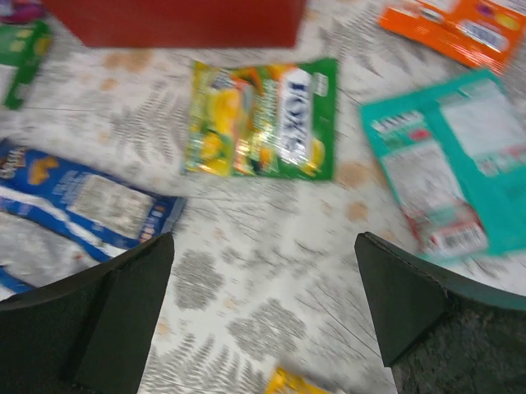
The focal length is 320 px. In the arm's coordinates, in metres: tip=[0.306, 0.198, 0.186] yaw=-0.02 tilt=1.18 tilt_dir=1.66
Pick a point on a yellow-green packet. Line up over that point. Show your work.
Yellow-green packet: at (263, 119)
Where the gripper would land: (313, 270)
Gap right in the picture: about -0.042 m
Gap up in the picture: about 0.153 m
Picture right, in the arm's axes = (cos(yaw), sin(yaw)) = (cos(-0.02), sin(-0.02)) = (1.000, -0.020)
Picture up, in the arm's axes = (-sin(yaw), cos(yaw)) = (0.020, 1.000)
Move = gap right * picture right + gap up * picture up = -0.042 * (1.000, -0.020) + 0.153 * (0.020, 1.000) = (-0.039, 0.154) m
New position = tip + move = (0.306, 0.198) + (-0.039, 0.154) = (0.267, 0.352) m
Distance to move = sqrt((-0.039)^2 + 0.154^2) = 0.159 m
Lined up before the move (within 0.02 m)? 0.159 >= 0.02, so no
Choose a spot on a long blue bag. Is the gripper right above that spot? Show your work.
Long blue bag: at (83, 201)
Where the gripper would land: (313, 270)
Gap right in the picture: about -0.254 m
Gap up in the picture: about 0.078 m
Picture right, in the arm's axes = (cos(yaw), sin(yaw)) = (cos(-0.02), sin(-0.02)) = (1.000, -0.020)
Picture up, in the arm's axes = (-sin(yaw), cos(yaw)) = (0.020, 1.000)
Move = gap right * picture right + gap up * picture up = -0.254 * (1.000, -0.020) + 0.078 * (0.020, 1.000) = (-0.252, 0.083) m
New position = tip + move = (0.306, 0.198) + (-0.252, 0.083) = (0.054, 0.281) m
Distance to move = sqrt((-0.252)^2 + 0.083^2) = 0.265 m
Lined up (within 0.02 m)? 0.265 >= 0.02, so no
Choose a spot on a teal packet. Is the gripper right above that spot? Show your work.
Teal packet: at (448, 176)
Where the gripper would land: (313, 270)
Gap right in the picture: about 0.125 m
Gap up in the picture: about 0.078 m
Picture right, in the arm's axes = (cos(yaw), sin(yaw)) = (cos(-0.02), sin(-0.02)) = (1.000, -0.020)
Picture up, in the arm's axes = (-sin(yaw), cos(yaw)) = (0.020, 1.000)
Move = gap right * picture right + gap up * picture up = 0.125 * (1.000, -0.020) + 0.078 * (0.020, 1.000) = (0.127, 0.075) m
New position = tip + move = (0.306, 0.198) + (0.127, 0.075) = (0.433, 0.273) m
Distance to move = sqrt(0.127^2 + 0.075^2) = 0.147 m
Lined up (within 0.02 m)? 0.147 >= 0.02, so no
